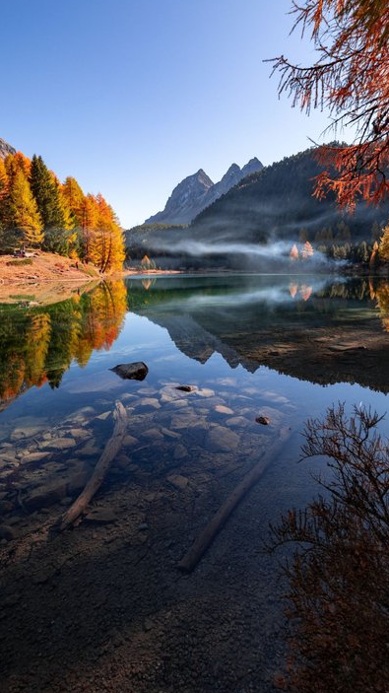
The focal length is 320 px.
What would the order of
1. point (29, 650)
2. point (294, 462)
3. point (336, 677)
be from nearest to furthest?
point (336, 677) < point (29, 650) < point (294, 462)

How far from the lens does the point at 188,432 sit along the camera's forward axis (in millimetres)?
8246

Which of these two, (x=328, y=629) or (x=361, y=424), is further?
(x=361, y=424)

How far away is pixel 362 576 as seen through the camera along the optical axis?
350 cm

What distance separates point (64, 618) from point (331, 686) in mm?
2759

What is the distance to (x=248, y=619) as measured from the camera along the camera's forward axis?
12.1ft

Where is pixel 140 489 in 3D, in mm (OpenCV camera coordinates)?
(-982, 2590, 6115)

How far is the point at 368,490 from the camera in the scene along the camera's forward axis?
17.2 feet

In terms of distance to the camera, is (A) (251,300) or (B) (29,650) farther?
(A) (251,300)

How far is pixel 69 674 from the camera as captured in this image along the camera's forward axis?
3.23 metres

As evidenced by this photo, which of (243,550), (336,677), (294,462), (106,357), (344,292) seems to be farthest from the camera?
(344,292)

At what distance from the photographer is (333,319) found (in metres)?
25.2

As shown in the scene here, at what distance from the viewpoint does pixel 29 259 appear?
58.8 meters

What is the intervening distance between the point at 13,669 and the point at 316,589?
122 inches

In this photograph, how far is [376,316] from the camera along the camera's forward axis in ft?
83.7

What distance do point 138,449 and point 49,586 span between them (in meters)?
3.39

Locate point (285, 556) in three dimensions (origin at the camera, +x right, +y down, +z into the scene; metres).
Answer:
(1.22, 2.79, 4.47)

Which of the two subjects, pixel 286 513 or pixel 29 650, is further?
pixel 286 513

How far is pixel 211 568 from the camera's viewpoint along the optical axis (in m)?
4.39

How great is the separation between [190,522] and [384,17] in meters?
8.25

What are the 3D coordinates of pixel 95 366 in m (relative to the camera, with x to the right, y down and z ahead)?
(-4.31, 0.80, 14.29)

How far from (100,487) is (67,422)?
3.22m

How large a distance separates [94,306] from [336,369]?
90.0 feet
